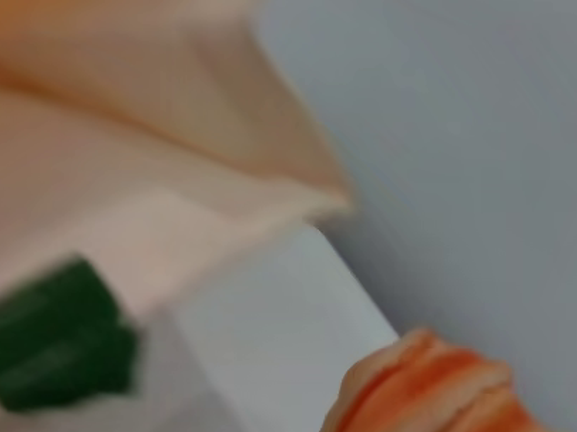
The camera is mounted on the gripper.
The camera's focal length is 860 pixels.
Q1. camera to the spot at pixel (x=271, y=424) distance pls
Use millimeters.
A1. 361 mm

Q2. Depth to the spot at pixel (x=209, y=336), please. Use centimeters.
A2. 39 cm

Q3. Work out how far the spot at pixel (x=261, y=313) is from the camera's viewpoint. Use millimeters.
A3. 408 mm

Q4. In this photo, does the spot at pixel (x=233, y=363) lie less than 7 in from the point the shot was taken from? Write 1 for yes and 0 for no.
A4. 0

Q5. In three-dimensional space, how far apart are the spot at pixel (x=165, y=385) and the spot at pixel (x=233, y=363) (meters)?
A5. 0.03 m

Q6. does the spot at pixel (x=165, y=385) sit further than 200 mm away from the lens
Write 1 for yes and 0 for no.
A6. 1

